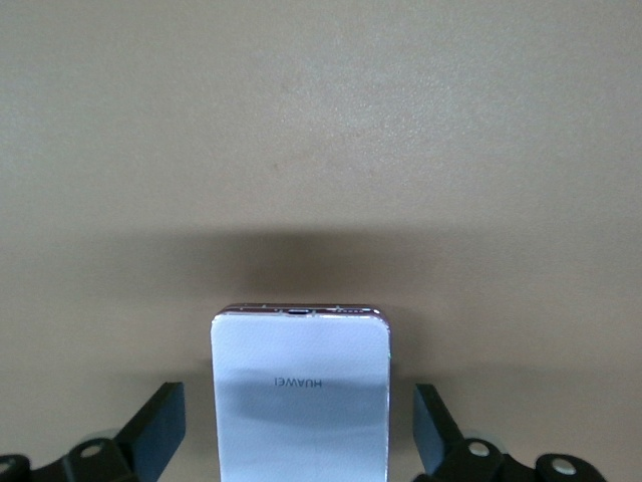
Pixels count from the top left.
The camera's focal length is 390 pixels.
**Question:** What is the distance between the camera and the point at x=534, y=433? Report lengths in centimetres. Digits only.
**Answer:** 17.3

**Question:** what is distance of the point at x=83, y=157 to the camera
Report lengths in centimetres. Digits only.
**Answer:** 16.5

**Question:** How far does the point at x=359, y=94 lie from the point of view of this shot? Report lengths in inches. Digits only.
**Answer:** 6.1

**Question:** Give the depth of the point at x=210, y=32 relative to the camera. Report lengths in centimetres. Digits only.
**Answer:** 15.5

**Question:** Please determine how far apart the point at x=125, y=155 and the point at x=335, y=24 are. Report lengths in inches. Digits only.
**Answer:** 4.0

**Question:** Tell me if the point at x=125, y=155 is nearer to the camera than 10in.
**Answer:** Yes.

